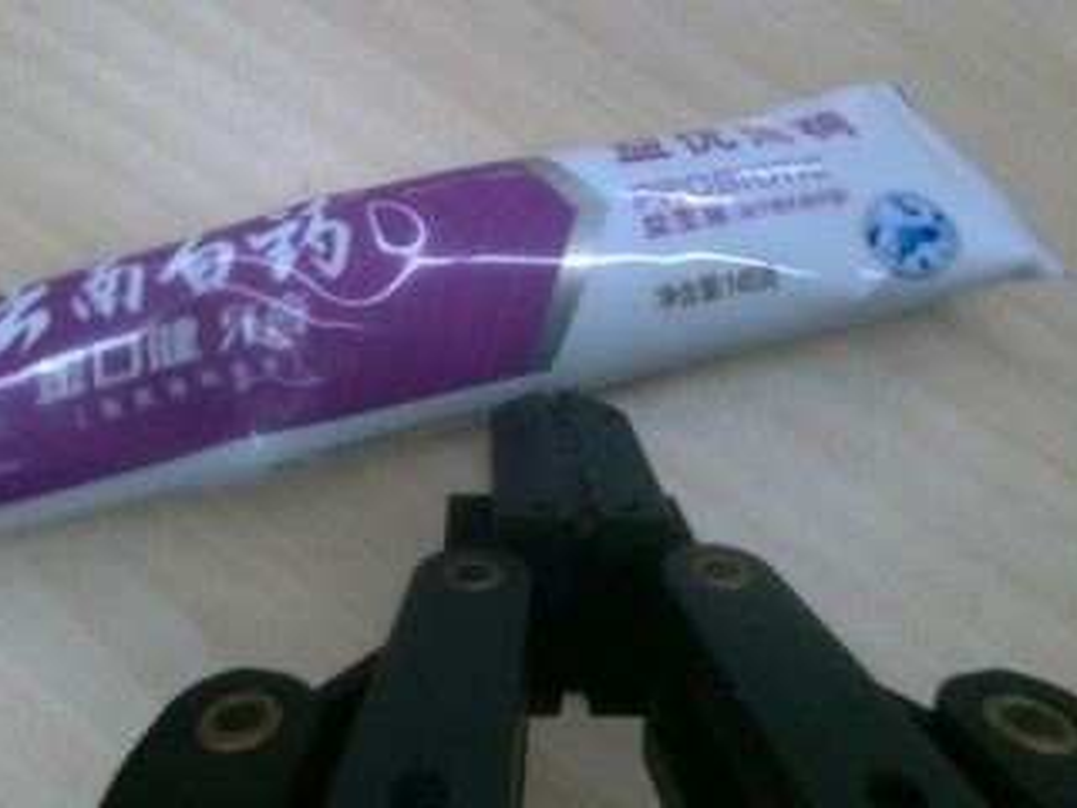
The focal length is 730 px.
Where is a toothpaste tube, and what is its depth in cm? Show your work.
Pixel: (344, 321)
Opposite edges: (359, 193), (418, 425)
Size in pixels = sqrt((418 - 359)^2 + (425 - 193)^2) = 239 px
True size: about 3.5 cm
Depth = focal length * true size / size in pixels = 730 * 3.5 / 239 = 10.7 cm
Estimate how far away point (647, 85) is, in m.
0.132
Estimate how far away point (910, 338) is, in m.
0.126
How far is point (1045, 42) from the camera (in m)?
0.131
